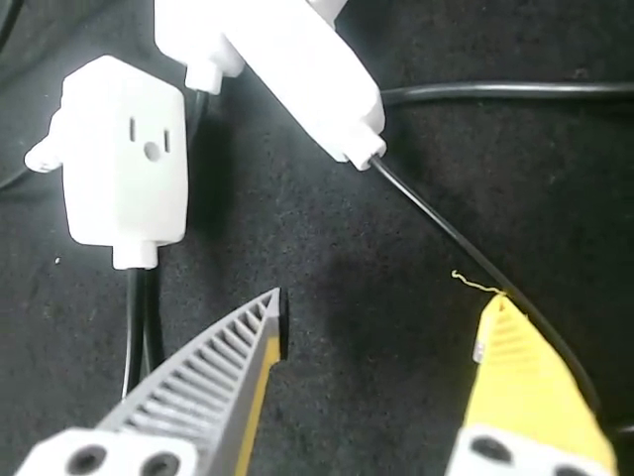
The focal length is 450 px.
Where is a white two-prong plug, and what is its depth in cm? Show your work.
Pixel: (117, 139)
Opposite edges: (81, 242), (162, 81)
Span in the image = sqrt((162 - 81)^2 + (242 - 81)^2) = 180 px
True span: about 5.2 cm
Distance = focal length * true span / span in the image = 450 * 5.2 / 180 = 13.0 cm
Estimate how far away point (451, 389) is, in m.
0.124
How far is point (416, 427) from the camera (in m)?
0.126
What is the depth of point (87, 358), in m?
0.162
